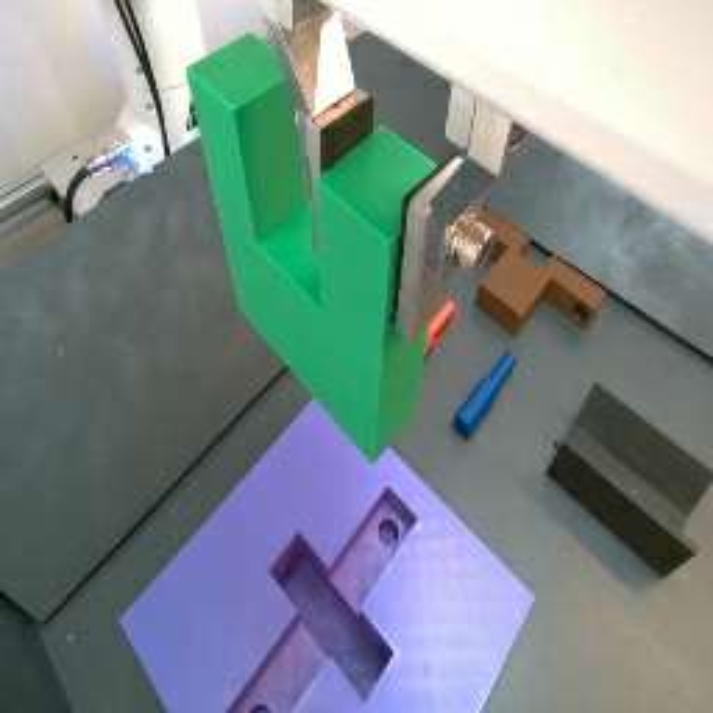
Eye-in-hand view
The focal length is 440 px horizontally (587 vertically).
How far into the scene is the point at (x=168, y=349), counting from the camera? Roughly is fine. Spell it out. seventeen inches
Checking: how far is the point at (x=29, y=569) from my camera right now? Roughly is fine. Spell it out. fifteen inches
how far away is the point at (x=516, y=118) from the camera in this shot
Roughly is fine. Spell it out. three inches
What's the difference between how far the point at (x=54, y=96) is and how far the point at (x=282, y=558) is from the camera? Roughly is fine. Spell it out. fifteen inches
